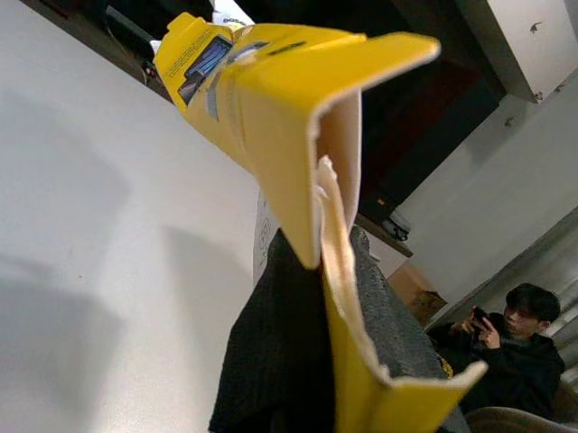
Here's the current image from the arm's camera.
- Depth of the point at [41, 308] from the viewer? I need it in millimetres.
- 205 mm
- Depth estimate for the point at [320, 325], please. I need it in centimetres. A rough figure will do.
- 7 cm
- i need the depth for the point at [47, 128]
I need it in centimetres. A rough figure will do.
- 34 cm
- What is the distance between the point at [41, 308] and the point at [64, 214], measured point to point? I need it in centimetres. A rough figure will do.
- 9 cm
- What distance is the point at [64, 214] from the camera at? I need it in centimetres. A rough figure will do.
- 27 cm
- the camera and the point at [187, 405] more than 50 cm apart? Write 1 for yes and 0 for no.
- 0
